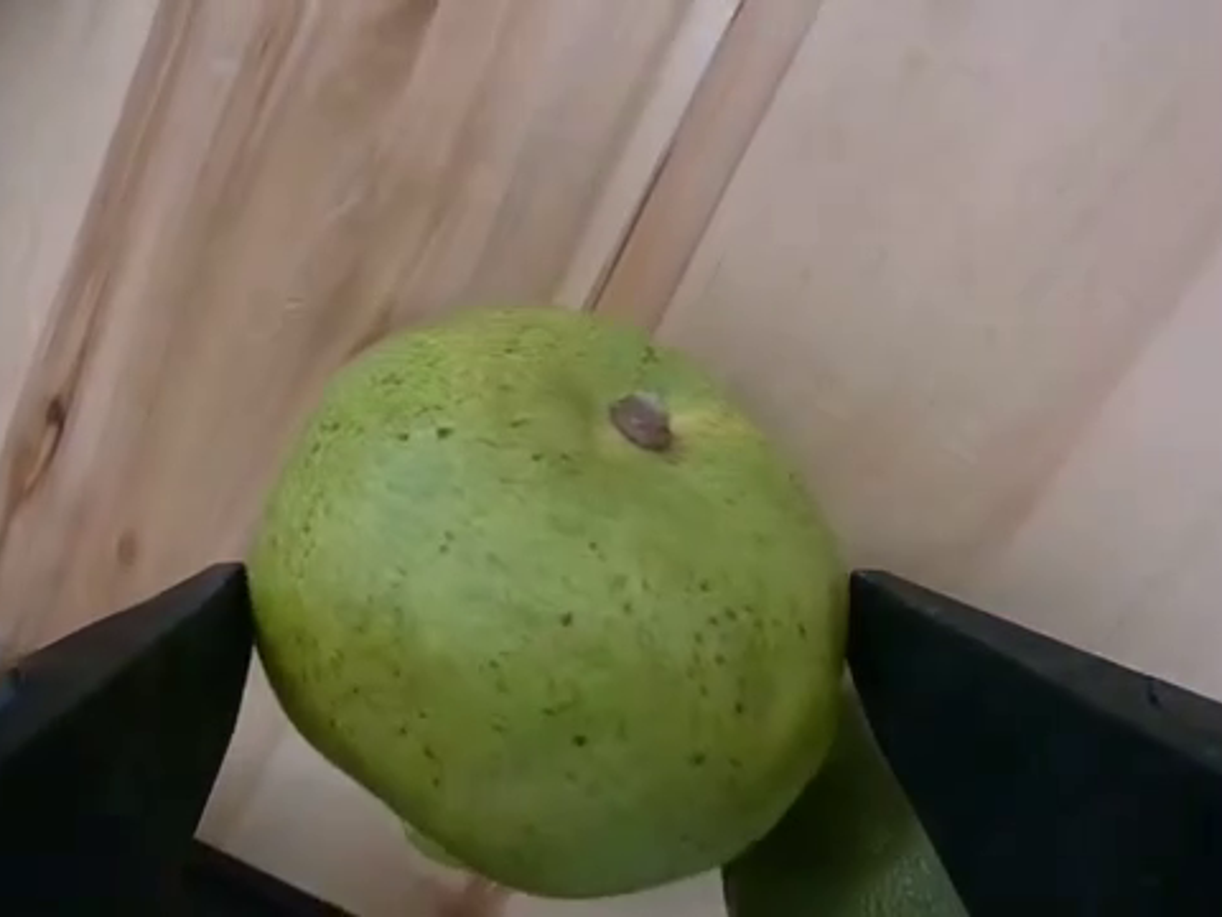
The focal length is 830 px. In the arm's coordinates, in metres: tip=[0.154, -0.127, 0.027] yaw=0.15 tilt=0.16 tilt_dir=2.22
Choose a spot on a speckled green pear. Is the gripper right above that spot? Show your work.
Speckled green pear: pixel (538, 561)
Going straight down, the gripper lands at: (567, 609)
Offset right in the picture: about -0.003 m
Offset up in the picture: about 0.015 m
Picture right, in the arm's axes = (cos(yaw), sin(yaw)) = (cos(0.15), sin(0.15)) = (0.989, 0.149)
Picture up, in the arm's axes = (-sin(yaw), cos(yaw)) = (-0.149, 0.989)
Move = offset right * picture right + offset up * picture up = -0.003 * (0.989, 0.149) + 0.015 * (-0.149, 0.989) = (-0.005, 0.014) m
Target = tip + move = (0.154, -0.127) + (-0.005, 0.014) = (0.149, -0.113) m
Distance to move = sqrt((-0.005)^2 + 0.014^2) = 0.015 m
Lined up (within 0.02 m)? 0.015 < 0.02, so yes
